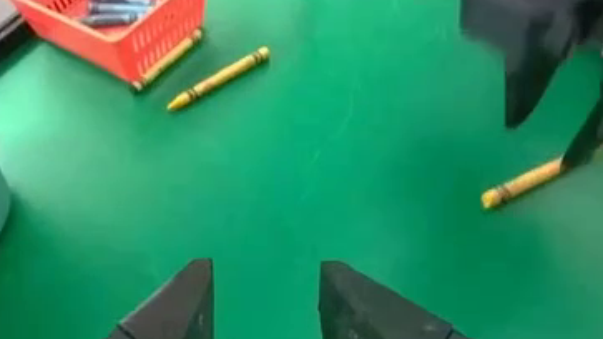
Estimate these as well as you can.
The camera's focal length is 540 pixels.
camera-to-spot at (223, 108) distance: 400 millimetres.
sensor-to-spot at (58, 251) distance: 328 millimetres.
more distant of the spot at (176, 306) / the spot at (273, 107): The spot at (273, 107).
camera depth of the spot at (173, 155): 374 millimetres.
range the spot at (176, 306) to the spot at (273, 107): 327 millimetres.
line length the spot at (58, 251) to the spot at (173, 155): 102 millimetres.
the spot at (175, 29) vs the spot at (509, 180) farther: The spot at (175, 29).
